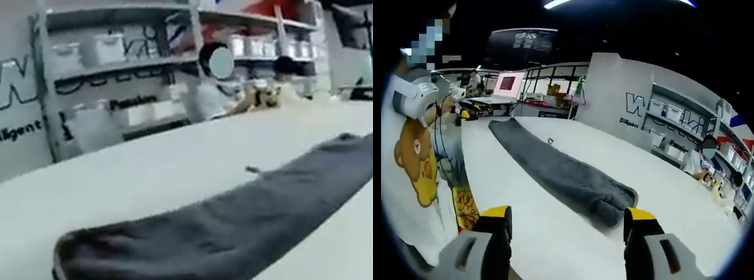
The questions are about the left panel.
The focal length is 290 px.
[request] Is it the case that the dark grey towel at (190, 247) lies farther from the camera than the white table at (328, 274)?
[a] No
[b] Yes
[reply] [b]
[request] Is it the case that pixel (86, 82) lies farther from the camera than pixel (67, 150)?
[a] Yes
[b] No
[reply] [a]
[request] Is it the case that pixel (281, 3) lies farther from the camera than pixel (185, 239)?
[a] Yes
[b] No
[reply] [a]
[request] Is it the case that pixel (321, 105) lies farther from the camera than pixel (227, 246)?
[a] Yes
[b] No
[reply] [a]
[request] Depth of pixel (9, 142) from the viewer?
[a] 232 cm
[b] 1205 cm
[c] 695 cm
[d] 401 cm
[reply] [a]
